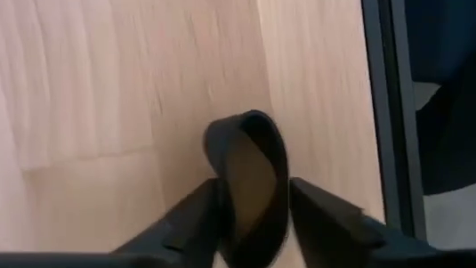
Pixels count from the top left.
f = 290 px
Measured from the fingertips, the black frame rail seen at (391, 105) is 0.07 m away.
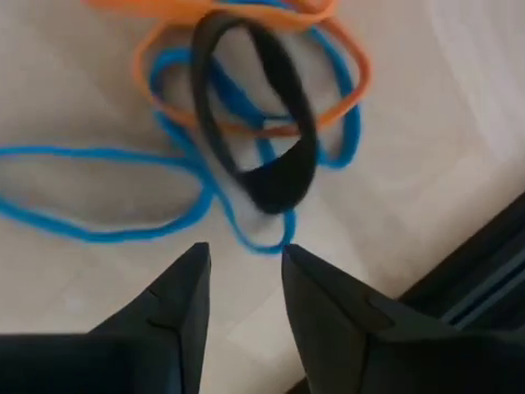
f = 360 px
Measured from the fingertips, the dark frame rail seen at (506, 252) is 0.14 m away.
